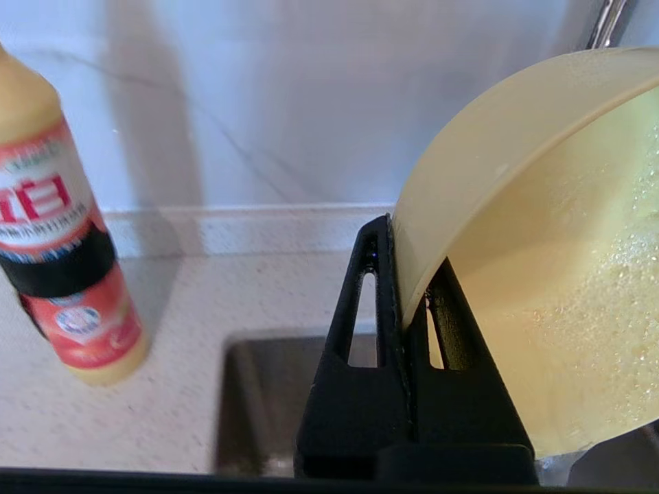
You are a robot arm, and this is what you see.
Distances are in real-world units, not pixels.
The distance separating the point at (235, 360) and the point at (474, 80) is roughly 0.290 m.
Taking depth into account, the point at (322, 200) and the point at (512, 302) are 0.267 m apart.
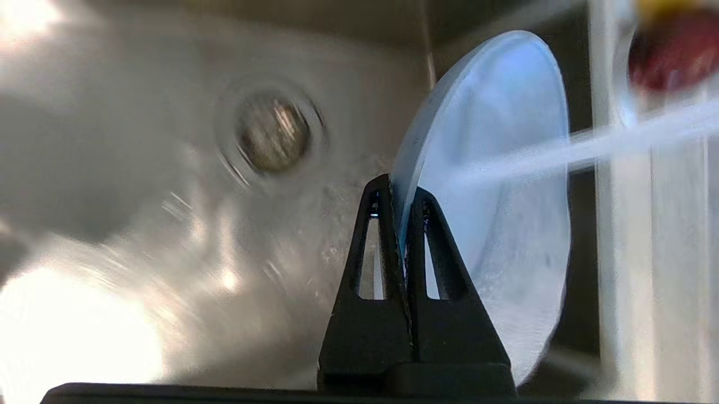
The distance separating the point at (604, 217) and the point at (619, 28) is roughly 0.179 m.
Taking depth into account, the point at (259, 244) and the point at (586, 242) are 0.335 m apart.
